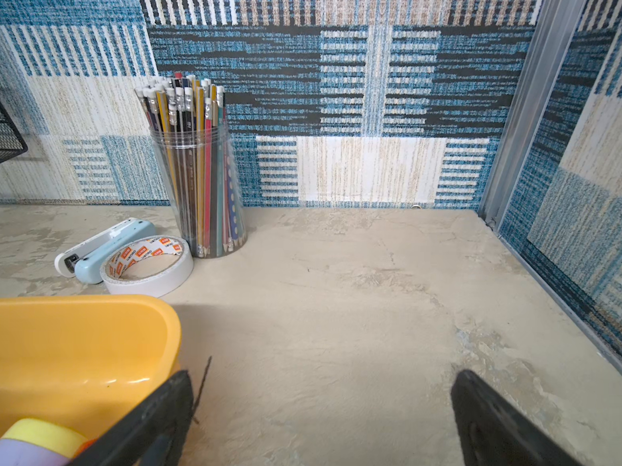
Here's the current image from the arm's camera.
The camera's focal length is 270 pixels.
- tool tip to the tape roll located at (165,281) along axis: 0.181 m
- L/R of the tape roll located at (165,281) w.r.t. gripper: Left
- end effector tip to the yellow tray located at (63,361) distance: 0.243 m
